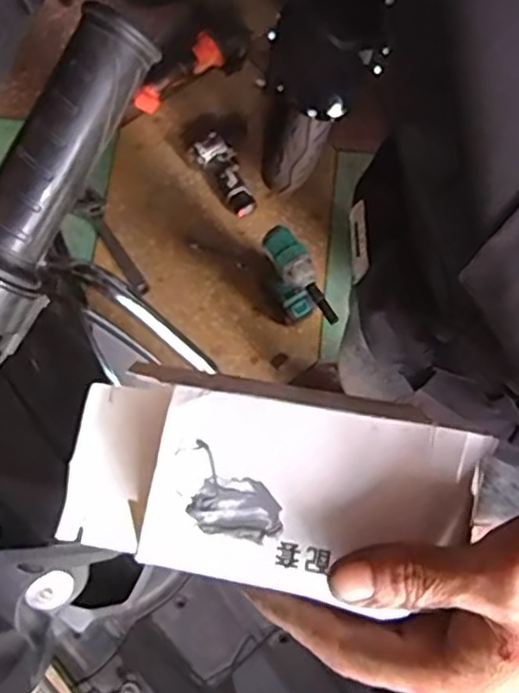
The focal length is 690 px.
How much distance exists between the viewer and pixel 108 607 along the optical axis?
607 millimetres

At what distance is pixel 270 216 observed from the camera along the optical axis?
150.7 cm

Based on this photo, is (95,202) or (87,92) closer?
(87,92)

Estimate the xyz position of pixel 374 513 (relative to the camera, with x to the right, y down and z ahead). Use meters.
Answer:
(0.046, 0.067, 0.274)

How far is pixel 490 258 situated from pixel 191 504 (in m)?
0.149

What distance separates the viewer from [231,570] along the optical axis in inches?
10.71

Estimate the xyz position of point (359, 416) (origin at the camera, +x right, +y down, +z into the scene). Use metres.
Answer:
(0.041, 0.029, 0.282)

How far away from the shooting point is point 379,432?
279 millimetres

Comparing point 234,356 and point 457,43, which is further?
point 234,356

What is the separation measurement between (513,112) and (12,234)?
0.200m

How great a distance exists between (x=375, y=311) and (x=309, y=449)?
176 millimetres

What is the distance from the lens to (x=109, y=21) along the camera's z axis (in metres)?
0.278

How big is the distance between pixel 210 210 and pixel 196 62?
36.1cm

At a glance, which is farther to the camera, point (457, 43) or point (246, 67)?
point (246, 67)

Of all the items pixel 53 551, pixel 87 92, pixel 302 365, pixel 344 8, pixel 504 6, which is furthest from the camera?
pixel 302 365

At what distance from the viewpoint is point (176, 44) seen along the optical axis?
175.1cm

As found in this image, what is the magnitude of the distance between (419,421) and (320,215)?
4.116 feet

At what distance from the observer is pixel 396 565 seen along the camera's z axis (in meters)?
0.253

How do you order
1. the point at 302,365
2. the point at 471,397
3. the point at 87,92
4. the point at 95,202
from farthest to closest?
1. the point at 95,202
2. the point at 302,365
3. the point at 471,397
4. the point at 87,92

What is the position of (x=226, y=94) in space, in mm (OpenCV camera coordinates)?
(-77, -587, 1589)

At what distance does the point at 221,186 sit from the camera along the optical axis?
1.530m

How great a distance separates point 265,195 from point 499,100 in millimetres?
1335

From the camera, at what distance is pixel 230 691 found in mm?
936
